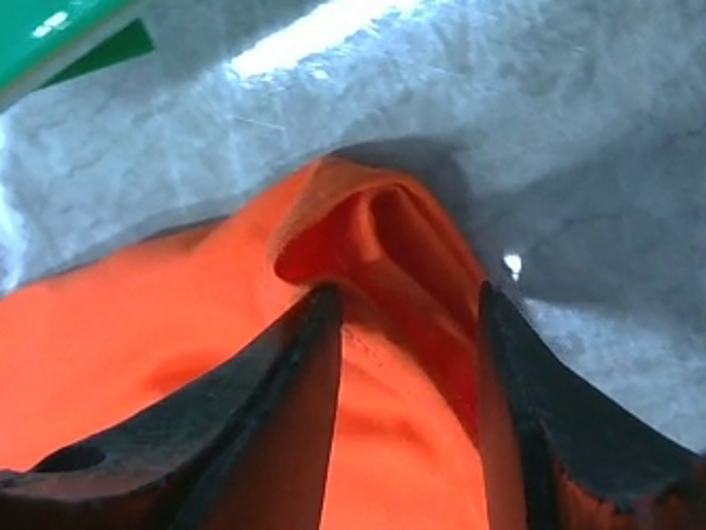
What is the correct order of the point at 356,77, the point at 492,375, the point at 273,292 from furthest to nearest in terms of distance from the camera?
the point at 273,292, the point at 356,77, the point at 492,375

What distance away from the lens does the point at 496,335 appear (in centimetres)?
12.1

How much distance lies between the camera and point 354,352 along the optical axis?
17.0 centimetres

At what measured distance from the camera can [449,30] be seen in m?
0.139

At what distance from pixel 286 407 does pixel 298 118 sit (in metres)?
0.071

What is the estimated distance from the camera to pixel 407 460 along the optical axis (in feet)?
0.615

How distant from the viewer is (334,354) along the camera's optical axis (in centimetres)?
15.0

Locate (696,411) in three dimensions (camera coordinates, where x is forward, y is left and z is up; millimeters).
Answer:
(148, -62, -27)

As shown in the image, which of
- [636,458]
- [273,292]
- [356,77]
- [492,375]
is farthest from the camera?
[273,292]

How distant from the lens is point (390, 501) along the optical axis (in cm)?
19.6

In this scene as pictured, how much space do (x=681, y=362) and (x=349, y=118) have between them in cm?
7.5

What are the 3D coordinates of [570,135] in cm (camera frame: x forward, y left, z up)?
(13.6, -3.6, 2.2)

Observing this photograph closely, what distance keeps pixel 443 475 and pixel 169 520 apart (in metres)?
0.126

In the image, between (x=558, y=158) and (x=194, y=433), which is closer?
(x=194, y=433)

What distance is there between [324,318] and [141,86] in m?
0.072

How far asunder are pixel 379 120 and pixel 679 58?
55mm

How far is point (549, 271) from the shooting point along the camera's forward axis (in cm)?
15.0

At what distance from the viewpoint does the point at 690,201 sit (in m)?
0.131

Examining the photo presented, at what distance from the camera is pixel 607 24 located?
0.410 ft

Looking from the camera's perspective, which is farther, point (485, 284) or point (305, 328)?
point (485, 284)

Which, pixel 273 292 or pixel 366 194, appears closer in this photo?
pixel 366 194

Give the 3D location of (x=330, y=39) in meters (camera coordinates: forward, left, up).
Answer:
(0.151, 0.004, 0.041)

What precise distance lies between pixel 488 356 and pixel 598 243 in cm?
3.0
